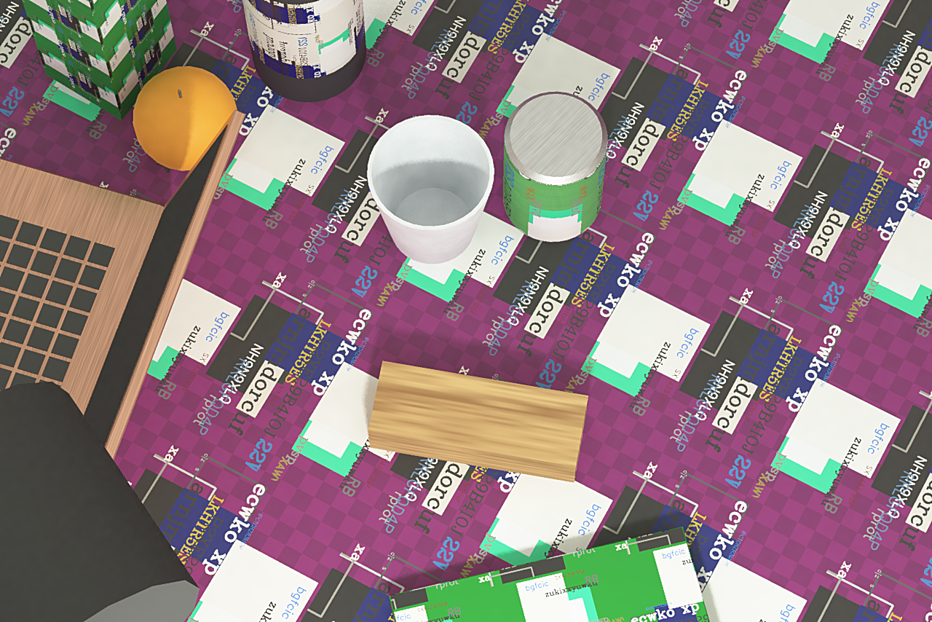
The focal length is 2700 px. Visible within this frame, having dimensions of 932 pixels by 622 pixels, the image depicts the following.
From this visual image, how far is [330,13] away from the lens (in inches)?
76.50

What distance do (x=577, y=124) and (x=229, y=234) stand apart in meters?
0.28

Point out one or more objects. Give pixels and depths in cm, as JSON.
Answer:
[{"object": "cup", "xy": [431, 186], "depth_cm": 202.7}, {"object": "can", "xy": [554, 166], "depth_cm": 191.9}]

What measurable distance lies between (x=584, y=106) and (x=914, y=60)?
0.973ft

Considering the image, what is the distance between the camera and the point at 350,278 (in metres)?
2.01

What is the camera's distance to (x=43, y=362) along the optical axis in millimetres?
1969

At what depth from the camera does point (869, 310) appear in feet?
6.54

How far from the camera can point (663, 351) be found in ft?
6.51

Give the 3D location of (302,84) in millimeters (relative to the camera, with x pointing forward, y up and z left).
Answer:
(2034, 170, 123)

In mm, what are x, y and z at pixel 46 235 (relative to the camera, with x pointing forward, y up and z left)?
(2006, 56, 312)

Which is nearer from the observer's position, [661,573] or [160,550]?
[160,550]

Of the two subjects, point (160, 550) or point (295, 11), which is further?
point (295, 11)

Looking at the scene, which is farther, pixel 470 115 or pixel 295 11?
pixel 470 115

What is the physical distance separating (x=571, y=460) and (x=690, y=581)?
0.12 metres

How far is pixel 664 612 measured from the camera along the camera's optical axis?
6.182 feet

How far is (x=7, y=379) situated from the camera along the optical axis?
6.439 feet

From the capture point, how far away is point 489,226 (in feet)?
6.63

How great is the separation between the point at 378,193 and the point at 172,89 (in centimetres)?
17.3
